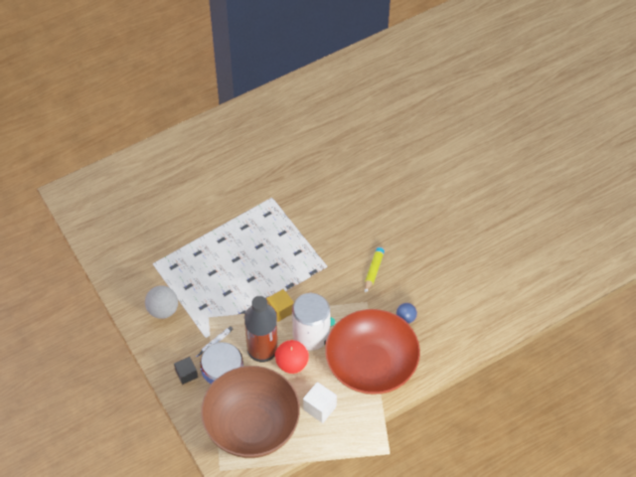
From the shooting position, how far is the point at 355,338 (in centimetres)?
264.7

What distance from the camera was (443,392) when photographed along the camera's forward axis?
3.63 meters

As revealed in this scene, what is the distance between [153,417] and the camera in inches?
140.98

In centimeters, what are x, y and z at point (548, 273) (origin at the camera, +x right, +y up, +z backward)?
(47.8, -7.3, -274.2)

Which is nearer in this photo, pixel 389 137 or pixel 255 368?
pixel 255 368

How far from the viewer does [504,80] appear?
3.02 meters

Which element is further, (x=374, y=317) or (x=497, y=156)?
(x=497, y=156)

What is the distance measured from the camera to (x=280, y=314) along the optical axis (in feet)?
8.72

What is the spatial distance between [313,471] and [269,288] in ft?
3.08

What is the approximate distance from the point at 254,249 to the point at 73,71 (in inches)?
66.65

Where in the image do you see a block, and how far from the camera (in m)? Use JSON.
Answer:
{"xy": [280, 304], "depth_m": 2.653}

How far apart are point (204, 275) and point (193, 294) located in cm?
5.0

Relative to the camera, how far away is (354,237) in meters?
2.79

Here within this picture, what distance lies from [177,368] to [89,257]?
342 millimetres

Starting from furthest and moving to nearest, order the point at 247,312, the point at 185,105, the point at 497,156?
the point at 185,105 → the point at 497,156 → the point at 247,312

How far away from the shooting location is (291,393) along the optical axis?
8.306 ft

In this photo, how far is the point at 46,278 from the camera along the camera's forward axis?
3814mm

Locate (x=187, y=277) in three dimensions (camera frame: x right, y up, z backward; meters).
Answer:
(-0.271, -0.081, -2.733)

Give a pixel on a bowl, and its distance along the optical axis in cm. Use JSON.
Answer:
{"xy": [373, 351], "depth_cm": 263.8}
